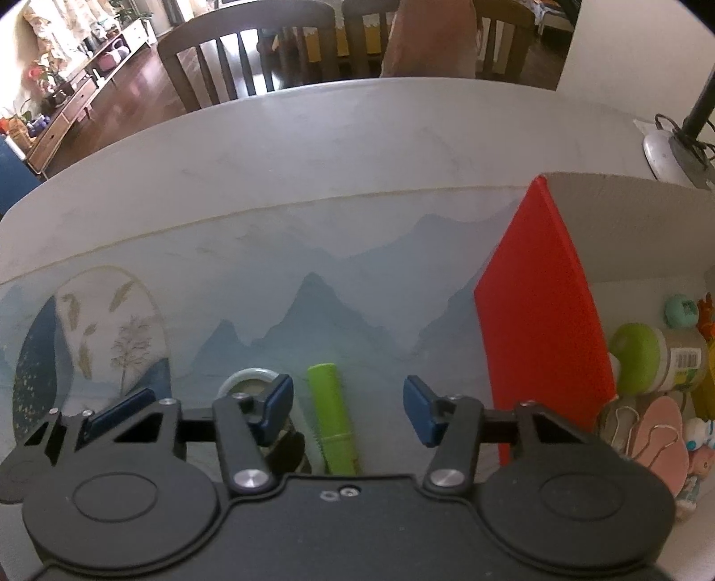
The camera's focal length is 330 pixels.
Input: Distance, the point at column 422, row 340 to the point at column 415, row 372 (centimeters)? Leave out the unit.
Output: 2.0
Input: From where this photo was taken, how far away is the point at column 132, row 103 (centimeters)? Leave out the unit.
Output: 196.2
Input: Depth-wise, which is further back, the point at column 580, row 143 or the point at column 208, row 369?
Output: point at column 580, row 143
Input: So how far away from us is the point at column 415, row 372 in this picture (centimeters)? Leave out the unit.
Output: 19.4
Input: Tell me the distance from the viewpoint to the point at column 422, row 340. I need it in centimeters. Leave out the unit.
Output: 20.1
